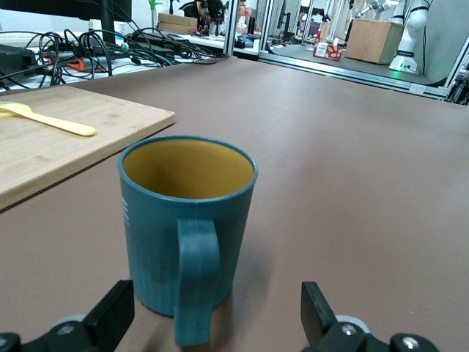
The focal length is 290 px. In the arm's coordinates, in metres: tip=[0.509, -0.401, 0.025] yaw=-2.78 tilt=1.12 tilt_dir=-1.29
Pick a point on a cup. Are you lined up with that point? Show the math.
Cup: pixel (187, 232)
Going straight down, the gripper lands at: (213, 322)
Error right in the image ≈ -0.019 m
Error up in the image ≈ -0.009 m (as if seen from straight overhead; perspective puts the point's pixel above the landing spot)
Image right, in the arm's axes = (cos(yaw), sin(yaw)) = (cos(-2.78), sin(-2.78)) = (-0.935, -0.354)
Image up, in the arm's axes = (-sin(yaw), cos(yaw)) = (0.354, -0.935)
Move = error right · image right + error up · image up = -0.019 · (-0.935, -0.354) + (-0.009) · (0.354, -0.935) = (0.015, 0.015) m
Target = tip + move = (0.509, -0.401) + (0.015, 0.015) = (0.524, -0.386) m
Length of the move = √(0.015² + 0.015²) = 0.021 m
Lined up (within 0.02 m)? 0.021 ≥ 0.02, so no
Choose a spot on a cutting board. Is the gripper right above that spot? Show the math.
Cutting board: pixel (66, 144)
Going straight down, the gripper lands at: (213, 322)
Error right in the image ≈ -0.187 m
Error up in the image ≈ 0.200 m
Image right, in the arm's axes = (cos(yaw), sin(yaw)) = (cos(-2.78), sin(-2.78)) = (-0.935, -0.354)
Image up, in the arm's axes = (-sin(yaw), cos(yaw)) = (0.354, -0.935)
Move = error right · image right + error up · image up = -0.187 · (-0.935, -0.354) + 0.200 · (0.354, -0.935) = (0.246, -0.121) m
Target = tip + move = (0.509, -0.401) + (0.246, -0.121) = (0.755, -0.522) m
Length of the move = √(0.246² + (-0.121)²) = 0.274 m
Lined up (within 0.02 m)? 0.274 ≥ 0.02, so no
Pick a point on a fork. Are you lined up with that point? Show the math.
Fork: pixel (48, 119)
Going straight down, the gripper lands at: (213, 322)
Error right in the image ≈ -0.234 m
Error up in the image ≈ 0.252 m
Image right, in the arm's axes = (cos(yaw), sin(yaw)) = (cos(-2.78), sin(-2.78)) = (-0.935, -0.354)
Image up, in the arm's axes = (-sin(yaw), cos(yaw)) = (0.354, -0.935)
Move = error right · image right + error up · image up = -0.234 · (-0.935, -0.354) + 0.252 · (0.354, -0.935) = (0.308, -0.153) m
Target = tip + move = (0.509, -0.401) + (0.308, -0.153) = (0.817, -0.554) m
Length of the move = √(0.308² + (-0.153)²) = 0.344 m
Lined up (within 0.02 m)? 0.344 ≥ 0.02, so no
